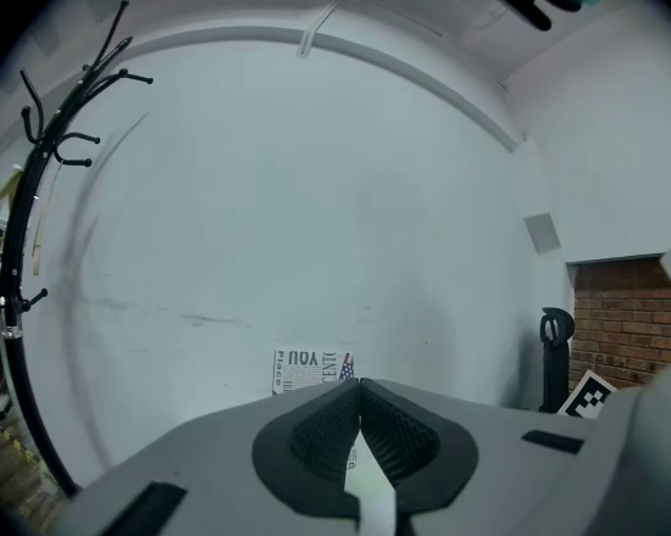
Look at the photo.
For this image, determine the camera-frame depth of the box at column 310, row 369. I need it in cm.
35.0

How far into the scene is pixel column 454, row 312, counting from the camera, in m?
0.507

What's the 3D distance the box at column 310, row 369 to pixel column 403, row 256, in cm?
37.1

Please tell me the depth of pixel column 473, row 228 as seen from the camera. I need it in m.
0.578

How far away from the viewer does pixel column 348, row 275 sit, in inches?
17.5

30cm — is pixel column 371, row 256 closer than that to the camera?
No

